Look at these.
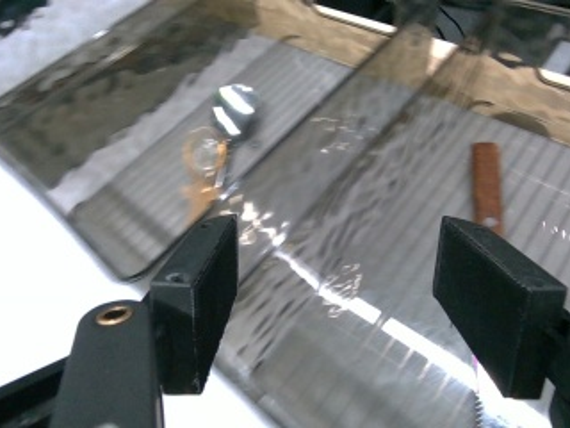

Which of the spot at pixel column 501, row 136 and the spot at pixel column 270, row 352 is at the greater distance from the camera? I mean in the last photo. the spot at pixel column 501, row 136
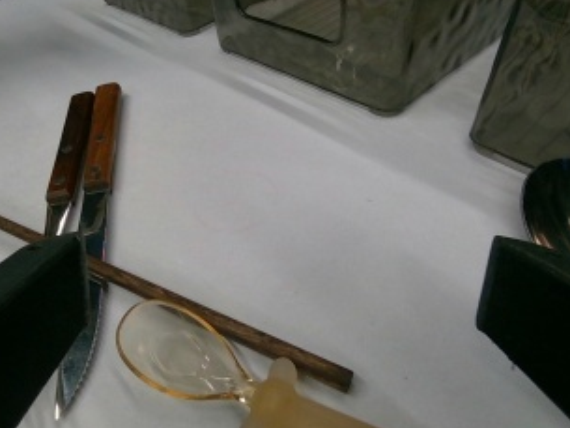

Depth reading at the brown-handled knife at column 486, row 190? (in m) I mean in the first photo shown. about 0.233 m
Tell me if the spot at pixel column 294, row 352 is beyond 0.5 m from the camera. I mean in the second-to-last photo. nope
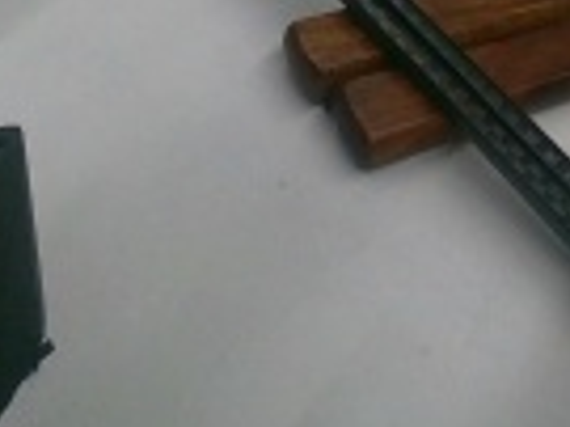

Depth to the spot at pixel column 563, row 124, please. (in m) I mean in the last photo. about 0.177 m
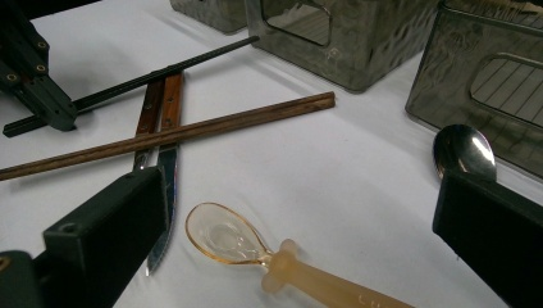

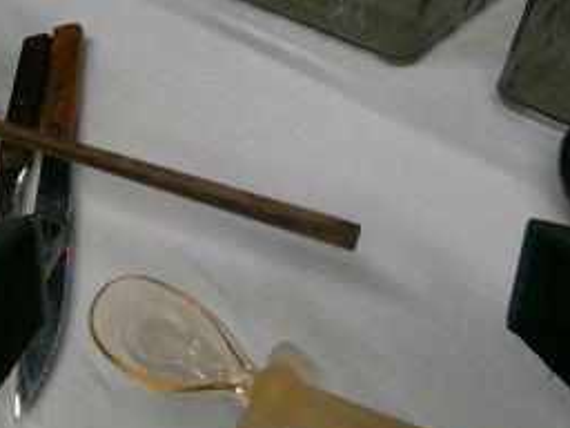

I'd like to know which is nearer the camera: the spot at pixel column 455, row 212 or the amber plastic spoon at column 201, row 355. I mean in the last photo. the amber plastic spoon at column 201, row 355
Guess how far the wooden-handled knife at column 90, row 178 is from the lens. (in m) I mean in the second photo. about 0.192 m
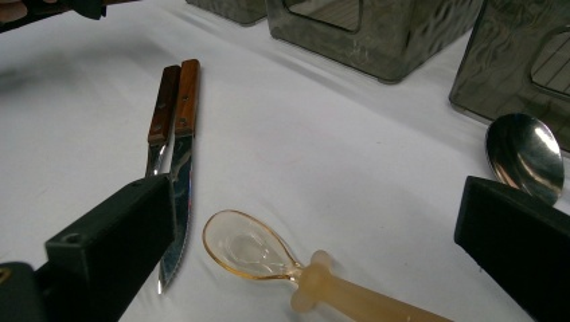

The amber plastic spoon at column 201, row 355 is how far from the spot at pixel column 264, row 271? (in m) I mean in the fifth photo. about 0.034 m
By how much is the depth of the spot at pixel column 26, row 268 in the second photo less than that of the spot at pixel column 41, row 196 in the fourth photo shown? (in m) 0.121 m
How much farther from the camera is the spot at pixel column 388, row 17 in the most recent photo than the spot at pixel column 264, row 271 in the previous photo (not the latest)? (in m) 0.031 m
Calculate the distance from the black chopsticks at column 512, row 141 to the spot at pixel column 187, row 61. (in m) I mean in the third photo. about 0.067 m
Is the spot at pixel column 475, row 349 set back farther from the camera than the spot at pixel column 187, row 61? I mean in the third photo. nope
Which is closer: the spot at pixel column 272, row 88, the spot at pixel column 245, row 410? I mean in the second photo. the spot at pixel column 245, row 410
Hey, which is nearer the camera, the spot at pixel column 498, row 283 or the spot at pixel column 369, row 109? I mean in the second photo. the spot at pixel column 498, row 283
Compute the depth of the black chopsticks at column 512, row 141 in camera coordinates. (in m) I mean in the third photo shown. about 0.159 m
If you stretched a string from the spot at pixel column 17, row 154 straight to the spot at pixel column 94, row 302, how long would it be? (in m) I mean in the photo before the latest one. about 0.079 m
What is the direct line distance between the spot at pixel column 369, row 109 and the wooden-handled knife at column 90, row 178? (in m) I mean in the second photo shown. about 0.149 m
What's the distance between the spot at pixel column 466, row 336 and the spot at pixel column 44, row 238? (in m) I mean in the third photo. about 0.073 m
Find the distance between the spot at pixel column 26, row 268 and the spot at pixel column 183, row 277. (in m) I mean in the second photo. about 0.096 m
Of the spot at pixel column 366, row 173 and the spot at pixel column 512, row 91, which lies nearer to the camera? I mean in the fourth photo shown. the spot at pixel column 366, row 173
